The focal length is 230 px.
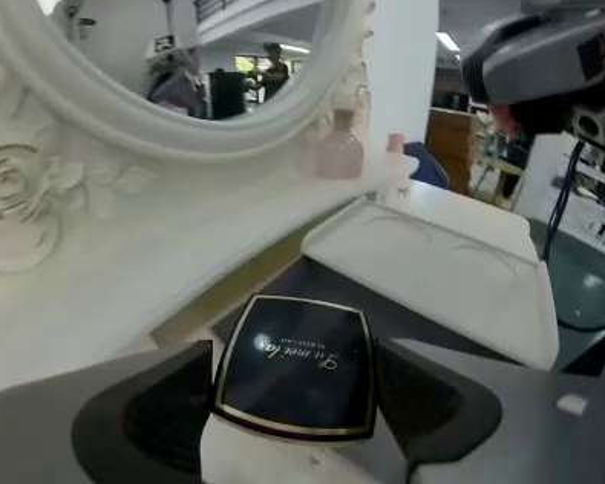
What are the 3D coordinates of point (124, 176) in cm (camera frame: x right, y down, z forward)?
(-17.7, -6.5, 19.0)

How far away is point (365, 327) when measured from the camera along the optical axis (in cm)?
11.1

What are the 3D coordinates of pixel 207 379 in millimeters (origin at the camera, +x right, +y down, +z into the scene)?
(-42, 62, 90)

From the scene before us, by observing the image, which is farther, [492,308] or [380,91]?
[380,91]

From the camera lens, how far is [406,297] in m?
0.18

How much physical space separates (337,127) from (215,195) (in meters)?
0.21

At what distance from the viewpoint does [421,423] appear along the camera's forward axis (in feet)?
0.23

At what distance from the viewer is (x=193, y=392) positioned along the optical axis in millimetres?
80

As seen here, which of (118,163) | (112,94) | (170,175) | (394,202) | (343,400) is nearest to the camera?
(343,400)

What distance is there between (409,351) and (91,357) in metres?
0.18

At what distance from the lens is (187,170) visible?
0.24 metres

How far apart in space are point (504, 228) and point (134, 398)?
0.58 metres

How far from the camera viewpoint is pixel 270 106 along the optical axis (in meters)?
0.30

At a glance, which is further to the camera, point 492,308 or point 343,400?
point 492,308

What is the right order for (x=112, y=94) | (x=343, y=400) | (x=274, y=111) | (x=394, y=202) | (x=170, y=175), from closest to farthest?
(x=343, y=400) → (x=112, y=94) → (x=170, y=175) → (x=274, y=111) → (x=394, y=202)

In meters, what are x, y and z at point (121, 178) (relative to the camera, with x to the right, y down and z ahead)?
(-0.179, -0.063, 0.188)

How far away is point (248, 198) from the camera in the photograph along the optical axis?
0.982 feet

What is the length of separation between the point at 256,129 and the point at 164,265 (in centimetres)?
19.7

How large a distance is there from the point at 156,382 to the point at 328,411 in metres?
0.07

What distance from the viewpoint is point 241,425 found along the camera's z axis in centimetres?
8.3

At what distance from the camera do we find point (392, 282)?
19.5 centimetres

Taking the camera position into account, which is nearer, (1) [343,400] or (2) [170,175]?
(1) [343,400]

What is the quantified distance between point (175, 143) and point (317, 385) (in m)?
0.24
